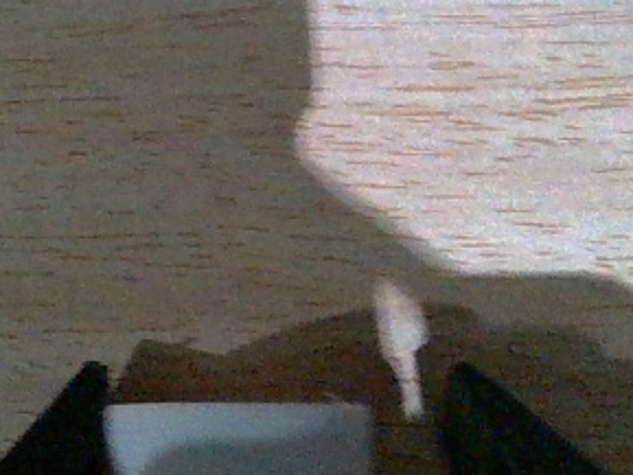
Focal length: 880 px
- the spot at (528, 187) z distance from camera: 10.8 centimetres
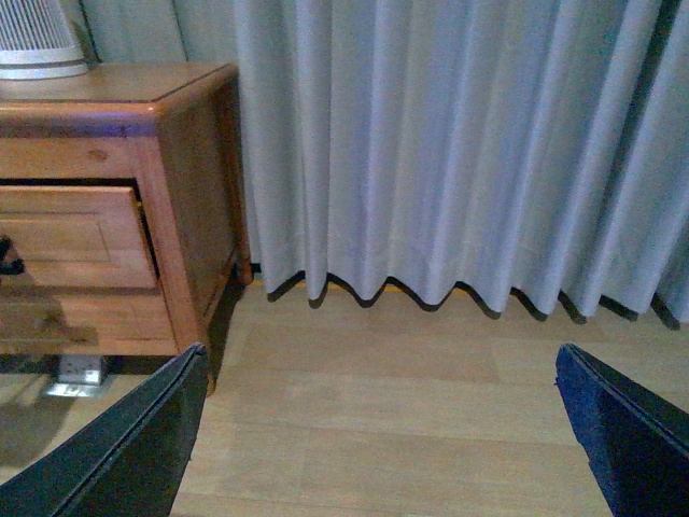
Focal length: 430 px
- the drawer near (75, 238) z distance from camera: 56.6 centimetres
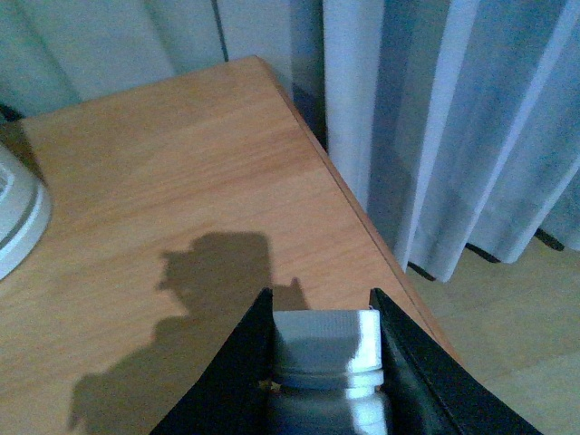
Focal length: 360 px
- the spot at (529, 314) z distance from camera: 70.9 centimetres
